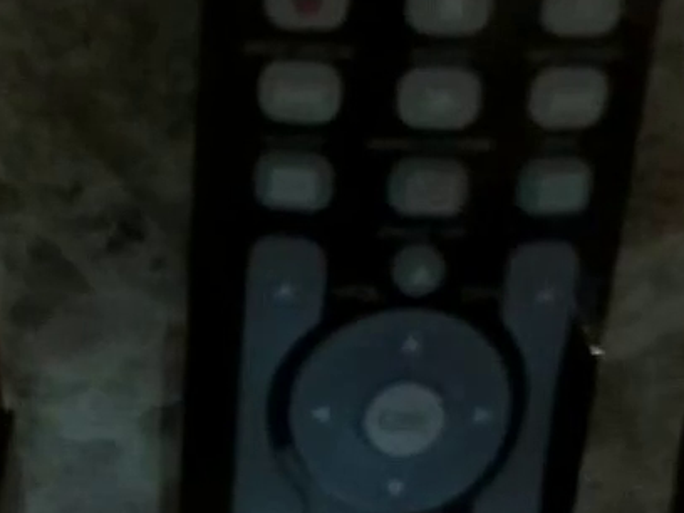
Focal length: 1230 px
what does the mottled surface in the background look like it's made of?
it looks like stone, maybe marble or granite.
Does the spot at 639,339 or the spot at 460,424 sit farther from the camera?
spot at 639,339
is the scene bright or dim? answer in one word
dim
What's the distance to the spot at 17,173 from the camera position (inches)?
6.1
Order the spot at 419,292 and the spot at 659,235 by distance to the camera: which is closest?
spot at 419,292
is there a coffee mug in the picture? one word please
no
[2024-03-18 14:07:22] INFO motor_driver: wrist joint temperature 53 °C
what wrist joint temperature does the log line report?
the log reports a wrist joint temperature of 53 °C.
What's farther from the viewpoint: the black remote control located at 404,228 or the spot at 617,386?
spot at 617,386
